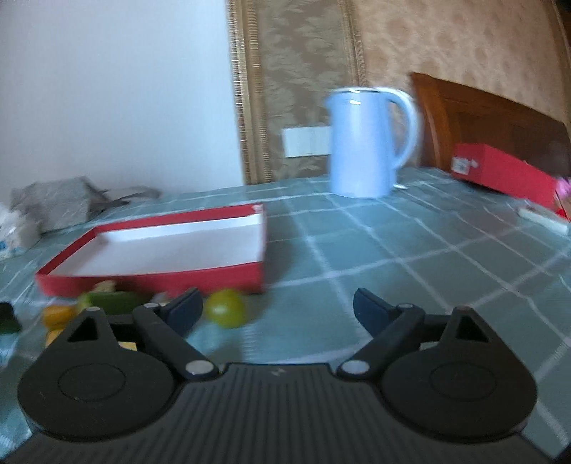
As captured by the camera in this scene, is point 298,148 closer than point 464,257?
No

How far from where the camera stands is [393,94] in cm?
45.5

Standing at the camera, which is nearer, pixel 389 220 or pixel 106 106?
pixel 389 220

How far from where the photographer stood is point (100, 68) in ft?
2.134

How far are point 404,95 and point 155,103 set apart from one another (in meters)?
0.733

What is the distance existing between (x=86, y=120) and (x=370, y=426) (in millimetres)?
1048

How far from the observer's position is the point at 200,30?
67.4 centimetres

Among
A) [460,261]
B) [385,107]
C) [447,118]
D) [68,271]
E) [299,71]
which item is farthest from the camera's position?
[447,118]

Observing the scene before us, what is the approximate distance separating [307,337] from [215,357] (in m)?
0.073

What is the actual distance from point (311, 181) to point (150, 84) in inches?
24.34

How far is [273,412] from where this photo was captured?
0.043 meters

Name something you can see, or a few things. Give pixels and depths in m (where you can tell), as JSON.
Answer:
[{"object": "red box", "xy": [506, 172]}, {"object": "green round fruit", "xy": [226, 312], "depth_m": 0.202}, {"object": "tray", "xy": [150, 280], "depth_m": 0.238}]

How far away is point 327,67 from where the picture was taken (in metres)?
0.710

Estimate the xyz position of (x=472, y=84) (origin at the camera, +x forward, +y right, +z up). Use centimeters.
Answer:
(83.1, 87.6, 64.3)

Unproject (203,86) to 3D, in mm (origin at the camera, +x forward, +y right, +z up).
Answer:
(749, -240, 452)

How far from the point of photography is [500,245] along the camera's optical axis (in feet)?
0.916

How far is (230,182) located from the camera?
0.868m

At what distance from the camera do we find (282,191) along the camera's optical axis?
62.0cm
